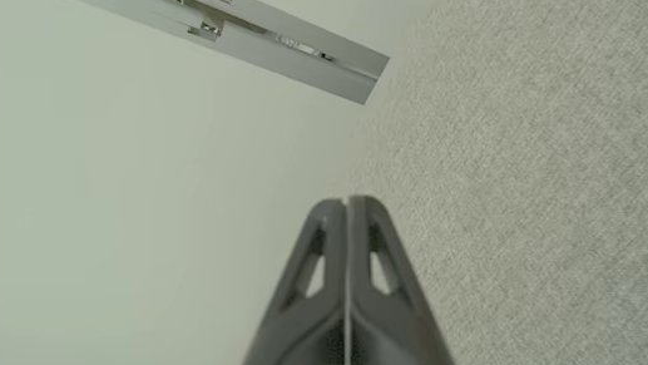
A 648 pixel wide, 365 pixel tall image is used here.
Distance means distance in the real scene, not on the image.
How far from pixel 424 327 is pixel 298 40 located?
0.740 meters

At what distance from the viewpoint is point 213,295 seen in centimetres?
103.9

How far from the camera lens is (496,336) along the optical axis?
0.785ft

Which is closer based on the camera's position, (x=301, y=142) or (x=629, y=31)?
(x=629, y=31)

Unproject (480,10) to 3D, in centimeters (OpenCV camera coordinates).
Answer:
(8.5, -9.3, 33.2)

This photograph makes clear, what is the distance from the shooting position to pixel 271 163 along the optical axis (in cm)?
89.8

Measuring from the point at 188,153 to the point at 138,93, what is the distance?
4.39 inches

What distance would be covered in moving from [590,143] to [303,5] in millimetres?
590

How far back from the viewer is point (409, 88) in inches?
15.67

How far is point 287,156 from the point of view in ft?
2.925

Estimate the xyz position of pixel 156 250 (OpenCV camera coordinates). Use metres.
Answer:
(-0.262, 0.106, 0.973)

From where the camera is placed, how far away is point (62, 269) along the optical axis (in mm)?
980

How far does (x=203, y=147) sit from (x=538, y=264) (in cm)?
69.2

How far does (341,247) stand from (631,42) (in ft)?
0.581

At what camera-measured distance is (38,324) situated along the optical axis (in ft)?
3.427

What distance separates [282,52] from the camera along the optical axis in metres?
0.794

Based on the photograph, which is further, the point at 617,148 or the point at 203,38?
the point at 203,38

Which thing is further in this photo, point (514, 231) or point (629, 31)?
point (514, 231)

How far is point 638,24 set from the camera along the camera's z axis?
0.219m

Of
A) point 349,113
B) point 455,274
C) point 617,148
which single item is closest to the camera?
point 617,148

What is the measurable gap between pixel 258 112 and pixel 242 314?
15.62 inches

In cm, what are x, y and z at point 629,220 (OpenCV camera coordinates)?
(9.8, 1.2, 19.9)

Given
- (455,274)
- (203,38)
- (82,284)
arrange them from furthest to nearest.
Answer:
(82,284)
(203,38)
(455,274)
